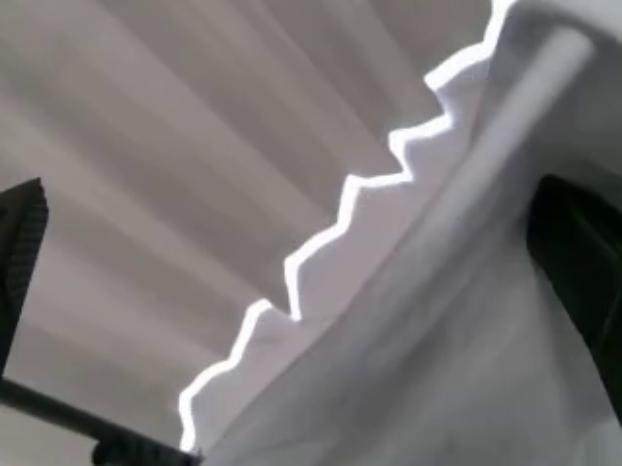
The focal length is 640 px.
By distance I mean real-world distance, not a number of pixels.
1. Measure the spot at <100, 223> to the spot at <156, 71>, straight line.
0.31 metres
2. How much distance lies between the spot at <484, 32> and the spot at <330, 176>, point to point?
0.52 metres
3. In this picture, how far from the camera is the spot at <248, 199>?
1.37 metres
4. what depth is the spot at <156, 71> at
1.10 metres
5. Tell me how far into the scene the spot at <233, 324> sits, measured from the camera.
1.50 metres
